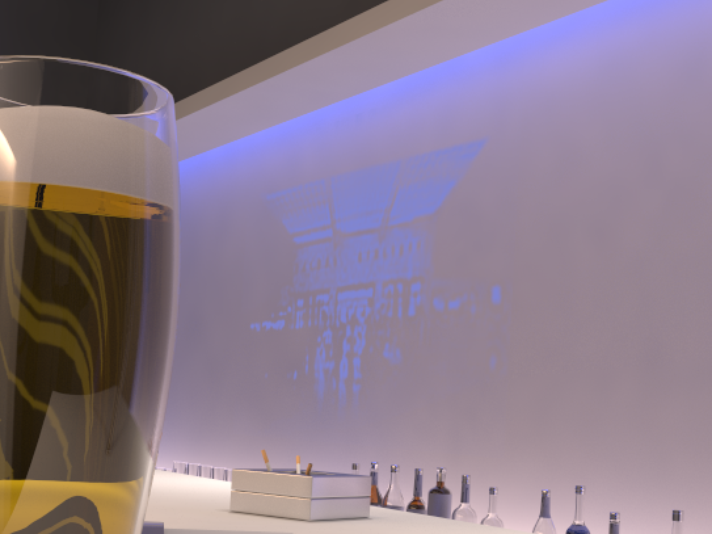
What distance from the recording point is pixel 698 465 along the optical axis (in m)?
3.06

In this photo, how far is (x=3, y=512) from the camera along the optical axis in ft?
1.44

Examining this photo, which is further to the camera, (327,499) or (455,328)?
(455,328)

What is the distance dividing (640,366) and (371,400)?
4.50 feet

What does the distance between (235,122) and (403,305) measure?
1237 mm

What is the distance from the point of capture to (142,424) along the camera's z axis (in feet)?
1.53

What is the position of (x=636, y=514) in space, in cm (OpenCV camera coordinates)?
(79, 69, 321)

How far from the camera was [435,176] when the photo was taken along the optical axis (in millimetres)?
4236

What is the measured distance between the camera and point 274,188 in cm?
528

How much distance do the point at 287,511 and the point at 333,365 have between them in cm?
337

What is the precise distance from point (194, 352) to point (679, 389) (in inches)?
124

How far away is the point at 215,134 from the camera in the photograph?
5.24m

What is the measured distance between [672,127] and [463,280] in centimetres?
99

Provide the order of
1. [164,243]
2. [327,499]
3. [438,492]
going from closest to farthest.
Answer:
[164,243]
[327,499]
[438,492]

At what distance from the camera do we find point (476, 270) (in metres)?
3.97

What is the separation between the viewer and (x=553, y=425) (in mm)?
3544

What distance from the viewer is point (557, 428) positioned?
3528mm

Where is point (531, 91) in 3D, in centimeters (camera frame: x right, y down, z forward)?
(57, -57, 384)

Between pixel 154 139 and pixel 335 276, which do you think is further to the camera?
pixel 335 276

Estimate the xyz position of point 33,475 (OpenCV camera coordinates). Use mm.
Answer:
(-123, 79, 438)

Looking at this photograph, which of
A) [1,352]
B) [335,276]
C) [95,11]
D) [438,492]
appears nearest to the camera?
[1,352]

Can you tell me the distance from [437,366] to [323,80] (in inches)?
44.6

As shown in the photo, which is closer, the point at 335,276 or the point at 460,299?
the point at 460,299
